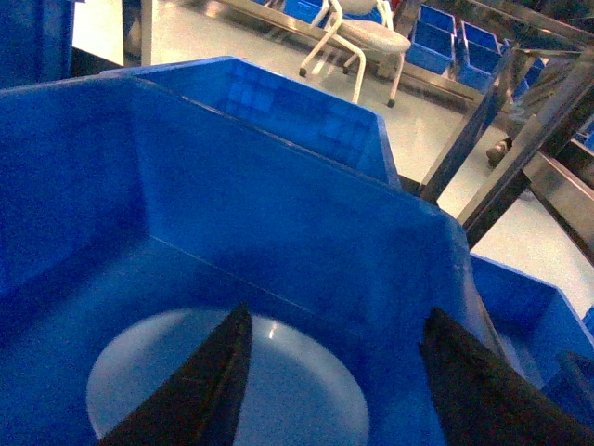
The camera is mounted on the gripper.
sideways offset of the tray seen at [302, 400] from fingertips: 1.2 centimeters left.
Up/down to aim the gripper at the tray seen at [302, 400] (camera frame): Down.
